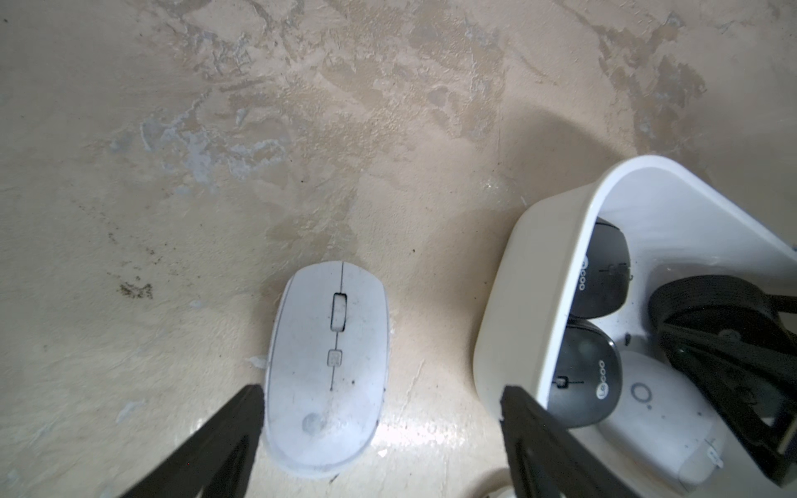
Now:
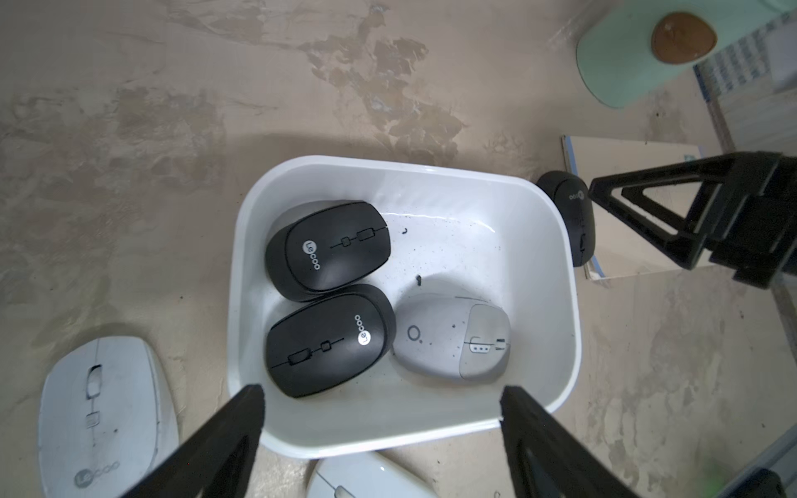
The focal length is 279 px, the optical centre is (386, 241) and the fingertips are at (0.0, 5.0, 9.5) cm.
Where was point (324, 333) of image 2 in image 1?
[564, 367]
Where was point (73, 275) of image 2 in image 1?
[326, 176]
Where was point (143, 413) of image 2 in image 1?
[377, 373]
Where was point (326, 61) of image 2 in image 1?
[614, 55]
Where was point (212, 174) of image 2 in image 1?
[479, 128]
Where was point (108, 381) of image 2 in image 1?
[352, 318]
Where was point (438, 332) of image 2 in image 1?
[676, 408]
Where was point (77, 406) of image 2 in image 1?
[319, 333]
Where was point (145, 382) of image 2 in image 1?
[381, 336]
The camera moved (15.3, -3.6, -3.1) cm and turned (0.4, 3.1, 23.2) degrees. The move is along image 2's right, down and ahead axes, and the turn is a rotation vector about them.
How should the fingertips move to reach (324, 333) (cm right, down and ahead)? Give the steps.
In image 1: (564, 367)
Lens distortion: small
Without the rotation = (564, 367) rotated by (-0.4, -3.1, -23.2) degrees = (578, 290)
Shift in x = 578 - 324 = 254 px
Pixels from centre = 578 - 386 = 192 px
Depth = (focal length * move right - pixels from centre * move ahead) / shift = (279 * 15.3 - 192 * (-3.1)) / 254 = (4268.7 - (-595.2)) / 254 = 4863.9 / 254 = 19.1 cm
Right of the camera ~ -4.2 cm
Down from the camera ~ 5.9 cm
Offset = (right, down, depth) - fingertips = (-4.2, 5.9, 19.1) - (0.0, 5.0, 9.5) = (-4.2, 0.9, 9.6) cm
Is that point where the fingertips would close? no
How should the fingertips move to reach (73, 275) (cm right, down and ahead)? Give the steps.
In image 1: (326, 176)
Lens distortion: small
Without the rotation = (326, 176) rotated by (-0.4, -3.1, -23.2) degrees = (290, 209)
Shift in x = 290 - 73 = 217 px
Pixels from centre = 290 - 386 = -96 px
Depth = (focal length * move right - pixels from centre * move ahead) / shift = (279 * 15.3 - (-96) * (-3.1)) / 217 = (4268.7 - 297.6) / 217 = 3971.1 / 217 = 18.3 cm
Right of the camera = (x - centre x) * depth / focal length = (73 - 386) * 18.3 / 279 = -20.5 cm
Down from the camera = (y - centre y) * depth / focal length = (275 - 241) * 18.3 / 279 = 2.2 cm
Offset = (right, down, depth) - fingertips = (-20.5, 2.2, 18.3) - (0.0, 5.0, 9.5) = (-20.5, -2.8, 8.8) cm
Is that point where the fingertips would close? no
